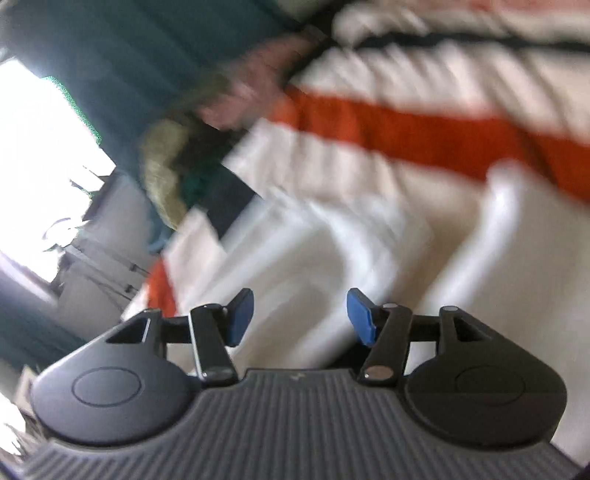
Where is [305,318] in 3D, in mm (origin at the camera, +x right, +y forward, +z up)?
(4, 223, -73)

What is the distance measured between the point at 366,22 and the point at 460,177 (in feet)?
1.47

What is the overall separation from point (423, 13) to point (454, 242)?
0.48 meters

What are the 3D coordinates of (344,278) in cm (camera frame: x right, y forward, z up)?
(3.6, 22.2, -3.9)

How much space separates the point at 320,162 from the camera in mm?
343

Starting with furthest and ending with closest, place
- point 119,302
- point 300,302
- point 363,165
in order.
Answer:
point 119,302, point 363,165, point 300,302

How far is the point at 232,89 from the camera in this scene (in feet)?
3.63

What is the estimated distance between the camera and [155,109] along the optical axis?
1.25 meters

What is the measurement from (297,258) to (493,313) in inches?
7.24

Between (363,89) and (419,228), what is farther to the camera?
(363,89)

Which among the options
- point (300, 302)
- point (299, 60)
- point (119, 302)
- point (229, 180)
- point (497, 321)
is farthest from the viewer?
point (119, 302)

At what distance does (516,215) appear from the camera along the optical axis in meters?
0.14

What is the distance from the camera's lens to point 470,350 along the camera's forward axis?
0.189 ft

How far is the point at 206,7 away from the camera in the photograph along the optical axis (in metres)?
1.18

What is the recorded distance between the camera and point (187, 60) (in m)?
1.26

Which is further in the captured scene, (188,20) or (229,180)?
(188,20)

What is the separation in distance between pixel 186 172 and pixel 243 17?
1.12m

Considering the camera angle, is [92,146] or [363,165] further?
[92,146]

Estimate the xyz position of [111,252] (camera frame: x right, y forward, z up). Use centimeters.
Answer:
(-111.8, 134.1, -12.4)

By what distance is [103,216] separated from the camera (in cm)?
131.1

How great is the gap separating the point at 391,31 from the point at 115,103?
143.0cm

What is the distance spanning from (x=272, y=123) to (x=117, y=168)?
1219mm

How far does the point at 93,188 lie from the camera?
135.9cm
